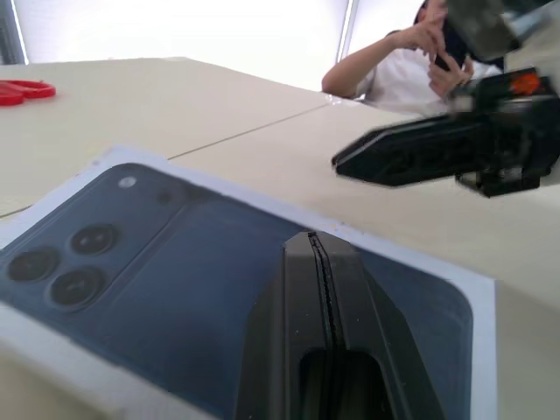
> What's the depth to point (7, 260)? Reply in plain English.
I'd say 126 millimeters.
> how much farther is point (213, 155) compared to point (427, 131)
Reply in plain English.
Estimated 176 millimeters.
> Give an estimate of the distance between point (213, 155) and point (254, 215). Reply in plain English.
Roughly 199 millimeters.
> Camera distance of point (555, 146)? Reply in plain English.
That's 153 millimeters.
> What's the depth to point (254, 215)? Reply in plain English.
Depth: 153 millimeters.
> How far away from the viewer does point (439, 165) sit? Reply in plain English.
Looks like 164 millimeters.
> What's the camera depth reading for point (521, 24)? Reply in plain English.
Roughly 149 millimeters.
